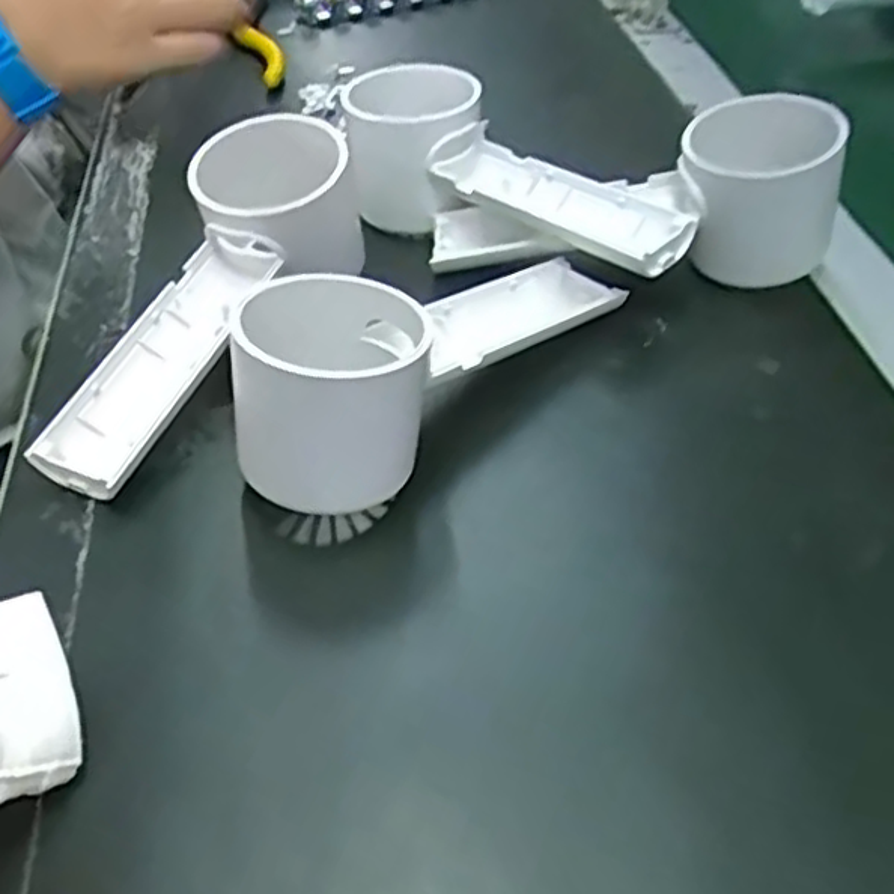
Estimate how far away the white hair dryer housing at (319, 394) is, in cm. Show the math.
Endpoints: (330, 275), (330, 515)
True size ~ 7.2 cm
Size in the image = 515 - 275 = 240 px
Focal length ~ 920 px
Depth = focal length * true size / size in the image = 920 * 7.2 / 240 = 27.6 cm
